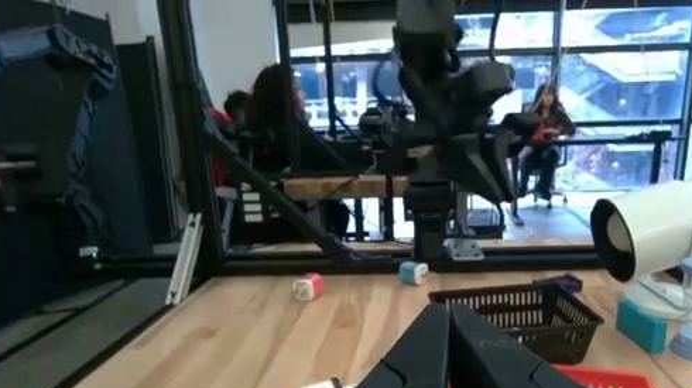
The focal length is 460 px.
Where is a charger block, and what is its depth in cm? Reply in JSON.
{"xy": [644, 329], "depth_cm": 49.3}
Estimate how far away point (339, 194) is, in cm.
169.3
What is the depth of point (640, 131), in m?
3.924
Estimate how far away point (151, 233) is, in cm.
351.4
